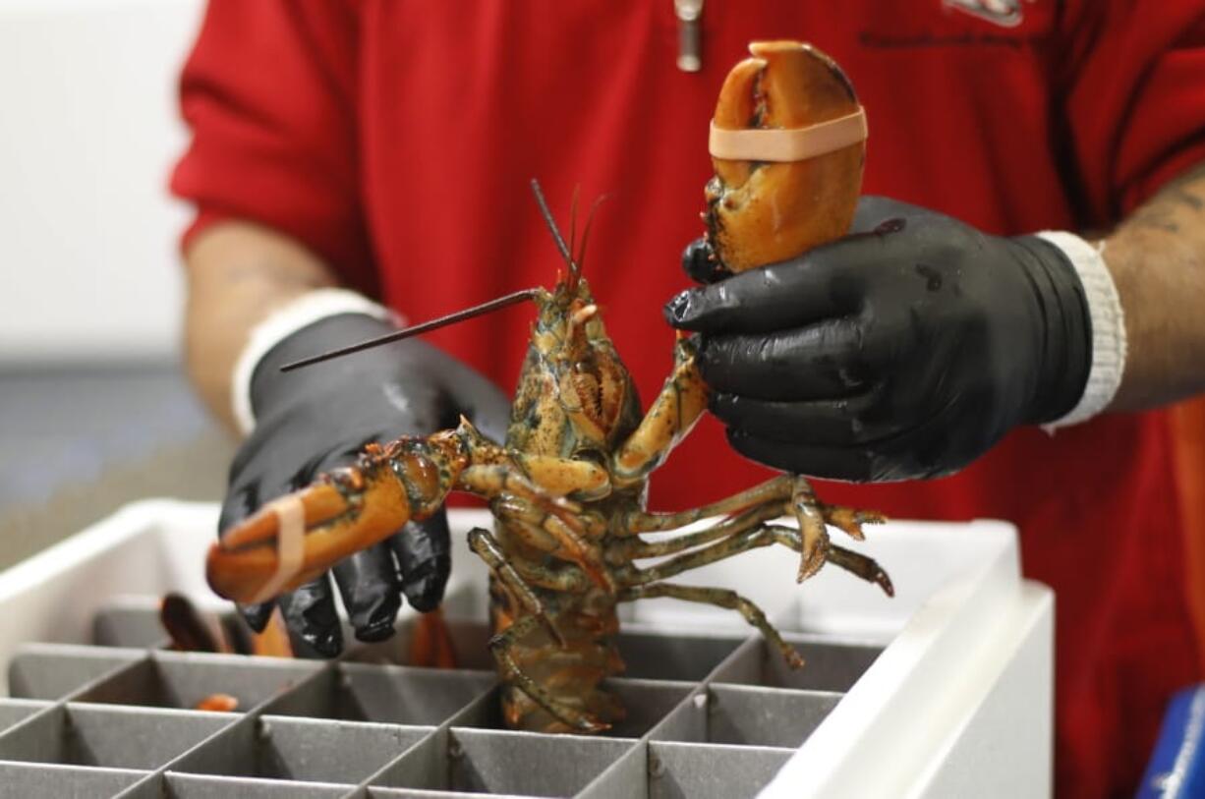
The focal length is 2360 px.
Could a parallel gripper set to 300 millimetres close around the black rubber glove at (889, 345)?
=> Yes.
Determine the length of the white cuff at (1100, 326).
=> Roughly 83 millimetres.
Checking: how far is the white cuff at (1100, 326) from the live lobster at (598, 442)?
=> Roughly 260 millimetres.
